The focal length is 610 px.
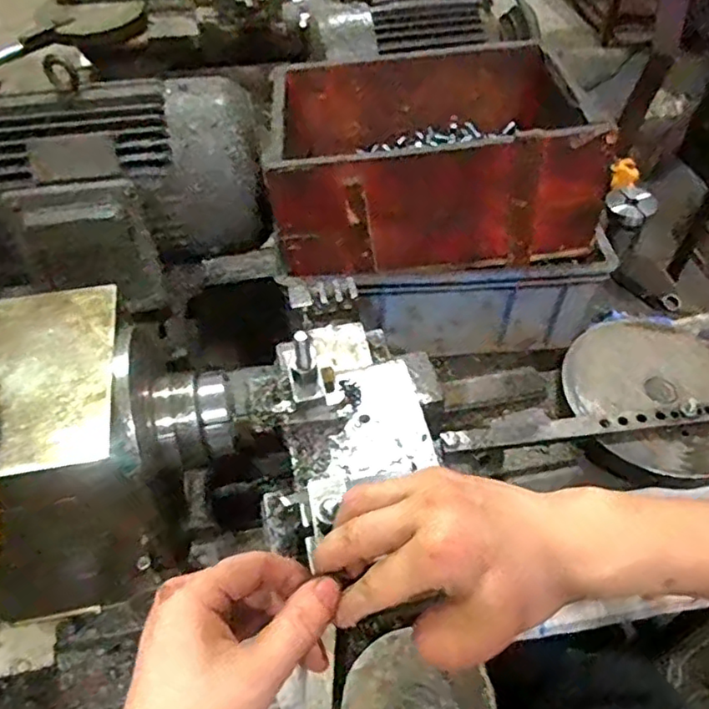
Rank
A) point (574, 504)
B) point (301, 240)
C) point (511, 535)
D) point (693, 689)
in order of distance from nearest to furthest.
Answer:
point (511, 535), point (574, 504), point (301, 240), point (693, 689)

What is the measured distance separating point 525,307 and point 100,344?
51.4 cm

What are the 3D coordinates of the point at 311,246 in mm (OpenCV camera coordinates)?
(-46, -117, 690)

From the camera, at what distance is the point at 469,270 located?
730 millimetres

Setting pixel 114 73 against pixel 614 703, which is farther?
pixel 114 73

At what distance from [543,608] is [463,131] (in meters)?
0.706

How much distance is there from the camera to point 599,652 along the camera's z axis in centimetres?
55.4

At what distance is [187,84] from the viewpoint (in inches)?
27.42

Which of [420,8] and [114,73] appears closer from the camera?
[420,8]

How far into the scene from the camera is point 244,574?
0.928 ft

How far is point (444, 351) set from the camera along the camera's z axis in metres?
0.807

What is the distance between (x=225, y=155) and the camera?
67.0cm

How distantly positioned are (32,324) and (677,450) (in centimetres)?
54.7

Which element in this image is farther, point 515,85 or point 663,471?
point 515,85

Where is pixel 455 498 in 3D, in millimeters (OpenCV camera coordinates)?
(45, 63, 261)

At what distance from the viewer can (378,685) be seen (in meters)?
0.393

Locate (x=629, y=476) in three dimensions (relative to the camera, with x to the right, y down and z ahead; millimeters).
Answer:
(255, 113, 545)

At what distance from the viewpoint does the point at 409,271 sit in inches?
28.84

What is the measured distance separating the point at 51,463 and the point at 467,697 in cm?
30.3

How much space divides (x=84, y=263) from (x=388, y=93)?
1.390ft

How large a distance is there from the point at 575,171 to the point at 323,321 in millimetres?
317

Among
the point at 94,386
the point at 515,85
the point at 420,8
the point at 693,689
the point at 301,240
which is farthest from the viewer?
the point at 693,689

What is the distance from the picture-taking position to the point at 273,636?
25.4 cm
